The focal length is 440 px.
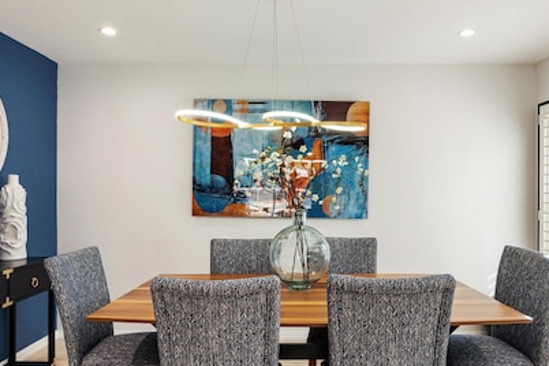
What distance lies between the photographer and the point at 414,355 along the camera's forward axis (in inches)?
65.5

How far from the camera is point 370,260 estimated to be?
2.89 m

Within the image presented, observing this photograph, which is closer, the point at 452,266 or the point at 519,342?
the point at 519,342

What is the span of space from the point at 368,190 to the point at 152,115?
2046mm

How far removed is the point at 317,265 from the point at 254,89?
2056 mm

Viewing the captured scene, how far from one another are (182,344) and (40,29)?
266 cm

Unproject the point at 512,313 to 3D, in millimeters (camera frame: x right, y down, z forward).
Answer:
(1094, 598, 1953)

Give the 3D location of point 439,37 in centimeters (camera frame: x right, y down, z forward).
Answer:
(122, -107, 320)

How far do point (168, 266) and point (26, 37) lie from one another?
7.04ft

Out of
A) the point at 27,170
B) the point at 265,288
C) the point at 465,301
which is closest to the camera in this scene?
the point at 265,288

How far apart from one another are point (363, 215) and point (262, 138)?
1.12 meters

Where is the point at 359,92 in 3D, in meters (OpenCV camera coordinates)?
(0.77, -0.81, 3.91)

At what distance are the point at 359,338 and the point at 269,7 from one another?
2048 millimetres

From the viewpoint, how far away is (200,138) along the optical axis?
3.92 metres

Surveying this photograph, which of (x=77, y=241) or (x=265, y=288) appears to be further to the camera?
(x=77, y=241)

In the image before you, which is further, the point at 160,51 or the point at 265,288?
the point at 160,51

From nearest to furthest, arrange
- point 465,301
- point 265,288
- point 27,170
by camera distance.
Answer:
point 265,288 < point 465,301 < point 27,170

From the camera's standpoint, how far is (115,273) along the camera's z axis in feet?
13.1

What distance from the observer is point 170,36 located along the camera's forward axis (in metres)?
3.29

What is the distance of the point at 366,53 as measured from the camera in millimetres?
3612

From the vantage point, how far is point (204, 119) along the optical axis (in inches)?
151

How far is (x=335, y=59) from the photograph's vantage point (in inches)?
148

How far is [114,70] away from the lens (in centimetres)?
402
